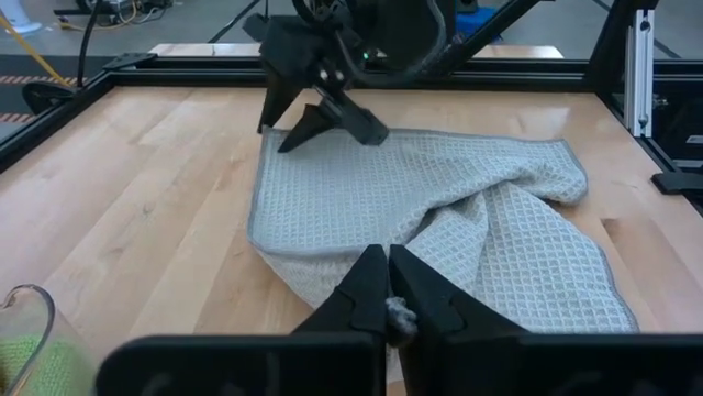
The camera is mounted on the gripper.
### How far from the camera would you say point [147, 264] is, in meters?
0.298 metres

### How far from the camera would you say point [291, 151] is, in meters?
0.381 metres

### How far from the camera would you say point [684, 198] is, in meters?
0.332 metres

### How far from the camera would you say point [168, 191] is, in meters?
0.366 metres

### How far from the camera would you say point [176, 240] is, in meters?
0.317 metres

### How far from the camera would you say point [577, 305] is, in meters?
0.243 metres

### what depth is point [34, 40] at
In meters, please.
3.262 metres

